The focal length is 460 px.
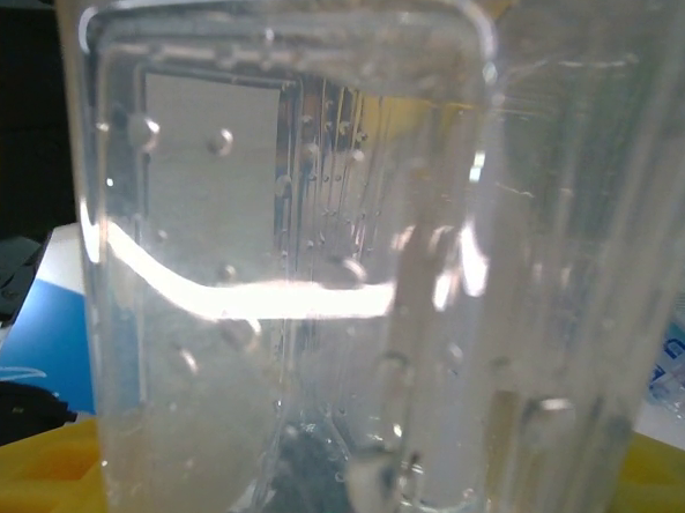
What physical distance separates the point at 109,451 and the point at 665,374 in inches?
15.21

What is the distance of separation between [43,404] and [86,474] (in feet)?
1.31

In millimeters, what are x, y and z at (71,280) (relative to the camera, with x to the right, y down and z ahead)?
(-359, 31, 590)

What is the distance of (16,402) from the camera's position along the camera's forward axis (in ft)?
1.22

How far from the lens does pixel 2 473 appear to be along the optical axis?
62mm

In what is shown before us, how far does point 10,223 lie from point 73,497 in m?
0.08

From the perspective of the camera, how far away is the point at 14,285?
211 mm

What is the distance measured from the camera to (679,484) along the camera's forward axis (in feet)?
0.20

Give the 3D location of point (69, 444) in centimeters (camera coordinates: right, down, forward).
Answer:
(-4.3, 3.0, 7.0)

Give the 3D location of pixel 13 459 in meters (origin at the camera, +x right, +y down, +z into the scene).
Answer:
(-0.048, 0.030, 0.065)

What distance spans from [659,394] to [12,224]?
0.41 m

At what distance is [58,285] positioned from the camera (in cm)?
58.9

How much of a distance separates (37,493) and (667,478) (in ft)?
0.28

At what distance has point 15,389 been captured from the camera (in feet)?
1.24

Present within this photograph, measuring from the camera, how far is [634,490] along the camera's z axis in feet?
0.20

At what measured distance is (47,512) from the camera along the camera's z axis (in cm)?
5.9

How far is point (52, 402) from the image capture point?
39.3cm
